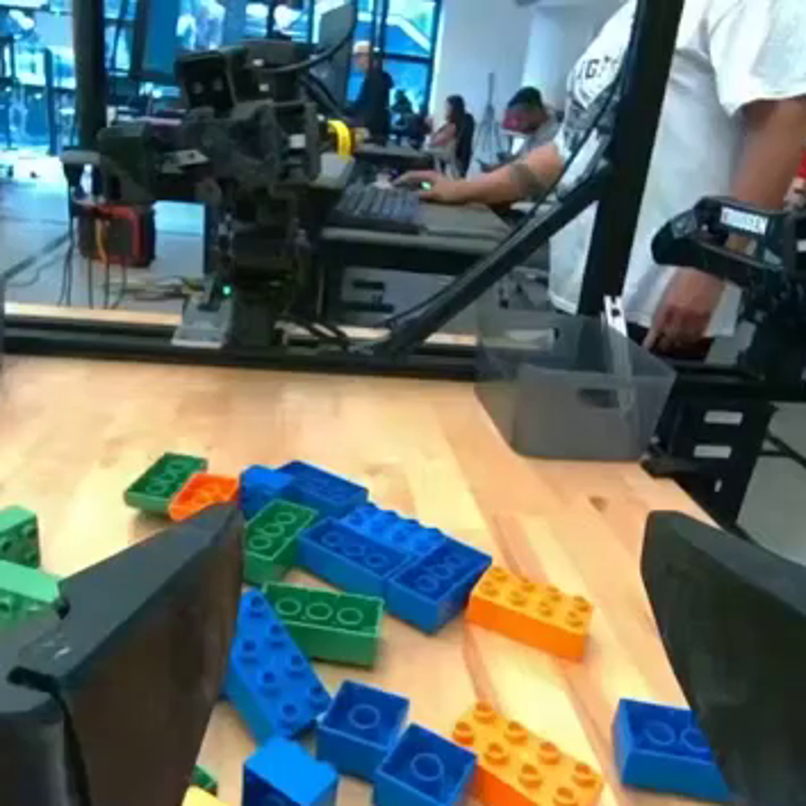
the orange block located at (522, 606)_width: 3.4cm.
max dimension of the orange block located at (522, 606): 6.4cm.
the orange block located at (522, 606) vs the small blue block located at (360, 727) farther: The orange block.
